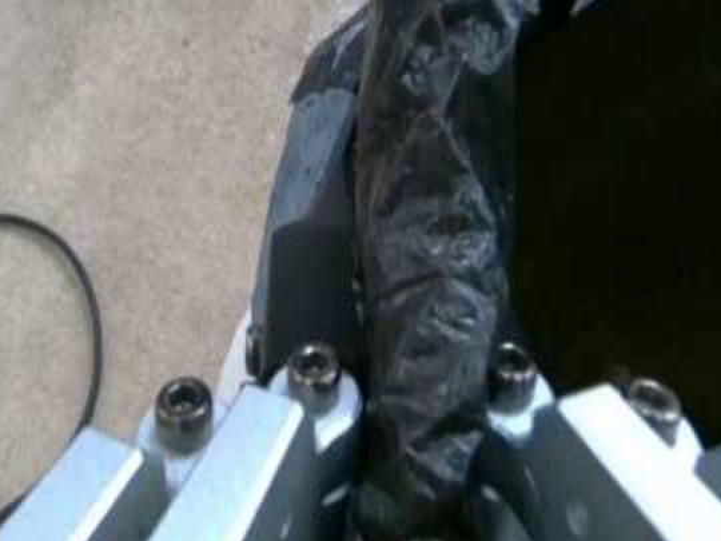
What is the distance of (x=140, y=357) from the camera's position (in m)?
0.527

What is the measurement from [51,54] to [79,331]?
244mm

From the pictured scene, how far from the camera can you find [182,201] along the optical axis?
59.2cm

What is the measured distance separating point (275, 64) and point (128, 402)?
305 mm

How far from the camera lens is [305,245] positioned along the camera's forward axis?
0.119 m

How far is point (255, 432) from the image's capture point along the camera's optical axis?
3.41 inches

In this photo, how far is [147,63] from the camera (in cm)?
64.8

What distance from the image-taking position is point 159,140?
61.3cm

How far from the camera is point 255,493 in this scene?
0.257ft

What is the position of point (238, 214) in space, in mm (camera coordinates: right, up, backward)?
(-113, 39, -595)

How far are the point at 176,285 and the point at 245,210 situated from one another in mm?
84

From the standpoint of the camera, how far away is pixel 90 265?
550mm

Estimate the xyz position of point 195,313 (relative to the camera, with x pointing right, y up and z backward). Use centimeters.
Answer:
(-14.1, -2.7, -55.1)

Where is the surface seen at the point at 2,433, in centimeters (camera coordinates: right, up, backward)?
(-27.3, -9.3, -48.3)

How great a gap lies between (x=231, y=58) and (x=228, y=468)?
627mm

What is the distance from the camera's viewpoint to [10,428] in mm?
485
